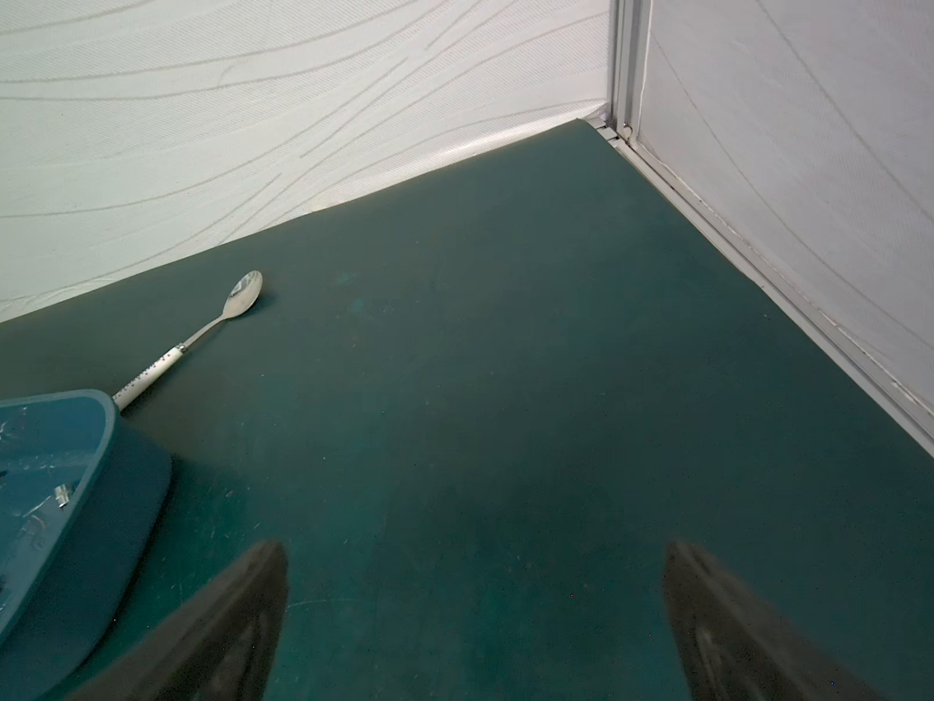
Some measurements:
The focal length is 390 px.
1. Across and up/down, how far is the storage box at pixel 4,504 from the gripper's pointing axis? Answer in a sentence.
To center the storage box at pixel 4,504 on the tool axis, the gripper moves 35.8 centimeters to the left and 15.2 centimeters down.
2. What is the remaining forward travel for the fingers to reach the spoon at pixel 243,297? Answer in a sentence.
The forward distance from the fingertips along the gripper's axis to the spoon at pixel 243,297 is 30.7 centimeters.
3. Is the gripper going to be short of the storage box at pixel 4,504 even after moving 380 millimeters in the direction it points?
no
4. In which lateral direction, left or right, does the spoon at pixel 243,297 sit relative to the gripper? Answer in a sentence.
Relative to my fingers, the spoon at pixel 243,297 is on my left.
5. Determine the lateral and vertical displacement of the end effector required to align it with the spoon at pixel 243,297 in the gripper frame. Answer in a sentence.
The alignment correction needed for the spoon at pixel 243,297 in the end effector's frame is 22.2 centimeters to the left and 4.8 centimeters down.
